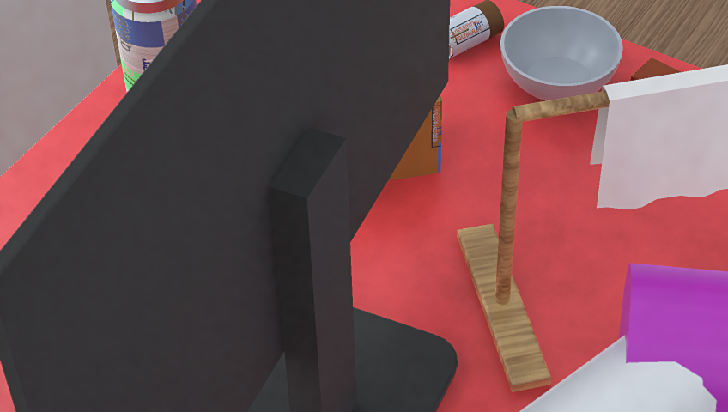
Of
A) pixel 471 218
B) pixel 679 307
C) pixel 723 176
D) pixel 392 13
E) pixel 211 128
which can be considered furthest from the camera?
pixel 471 218

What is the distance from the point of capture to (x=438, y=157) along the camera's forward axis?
132.6 cm

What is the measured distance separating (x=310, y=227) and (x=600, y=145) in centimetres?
28.2

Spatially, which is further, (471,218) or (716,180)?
(471,218)

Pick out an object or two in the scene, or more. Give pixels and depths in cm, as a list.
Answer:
- bowl [561,51]: 143.2 cm

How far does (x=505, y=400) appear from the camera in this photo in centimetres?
117.9

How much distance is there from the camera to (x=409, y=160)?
4.339 feet

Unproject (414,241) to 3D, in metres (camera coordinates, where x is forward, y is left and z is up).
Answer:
(1.289, -0.041, -0.029)

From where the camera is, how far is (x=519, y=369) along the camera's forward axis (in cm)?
118.3

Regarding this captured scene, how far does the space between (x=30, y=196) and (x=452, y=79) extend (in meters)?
0.383

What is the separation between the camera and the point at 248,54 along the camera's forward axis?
86.3 cm

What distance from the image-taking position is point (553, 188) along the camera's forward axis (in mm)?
1326

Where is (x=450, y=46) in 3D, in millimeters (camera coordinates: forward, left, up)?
(1418, -77, 142)

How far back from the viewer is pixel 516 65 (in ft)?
4.630

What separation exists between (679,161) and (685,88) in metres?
0.070

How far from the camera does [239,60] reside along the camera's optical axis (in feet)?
2.803

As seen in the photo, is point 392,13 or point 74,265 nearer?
point 74,265

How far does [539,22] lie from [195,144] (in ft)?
2.147
